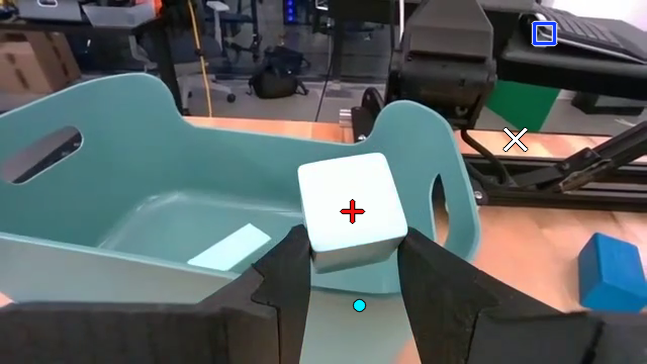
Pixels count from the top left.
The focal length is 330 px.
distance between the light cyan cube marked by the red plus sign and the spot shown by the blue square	72.1 cm
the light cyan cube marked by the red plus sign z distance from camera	10.2 cm
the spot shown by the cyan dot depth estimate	12.4 cm
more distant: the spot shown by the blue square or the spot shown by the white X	the spot shown by the blue square
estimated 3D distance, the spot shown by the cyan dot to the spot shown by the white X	43.1 cm
